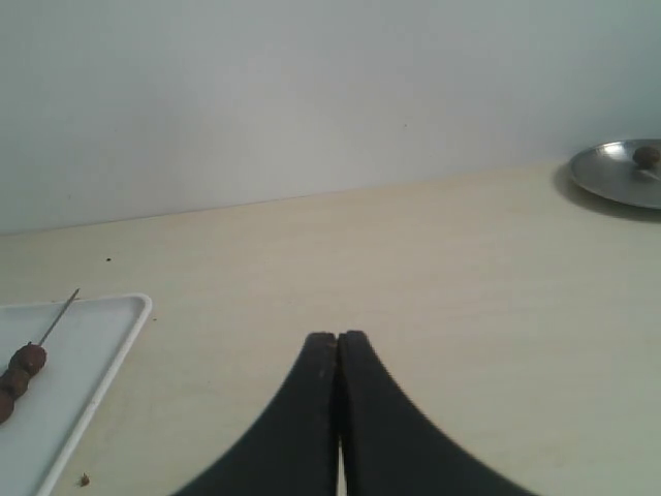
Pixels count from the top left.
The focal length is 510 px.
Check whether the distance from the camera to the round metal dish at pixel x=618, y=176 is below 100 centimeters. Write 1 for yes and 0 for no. 1
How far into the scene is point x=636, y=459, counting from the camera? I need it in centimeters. 30.4 centimeters
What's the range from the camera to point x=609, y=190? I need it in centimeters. 59.6 centimeters
